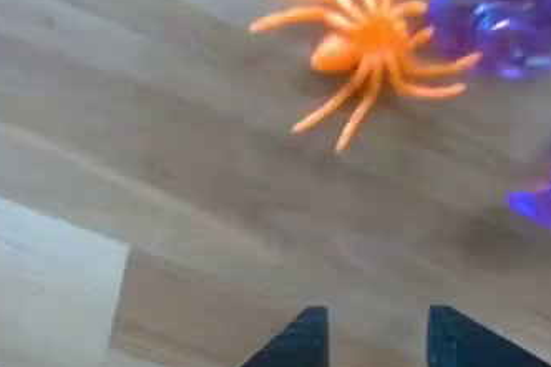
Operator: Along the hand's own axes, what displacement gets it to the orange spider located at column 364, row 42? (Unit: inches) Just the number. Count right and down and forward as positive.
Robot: [-0.2, -2.1, -0.1]
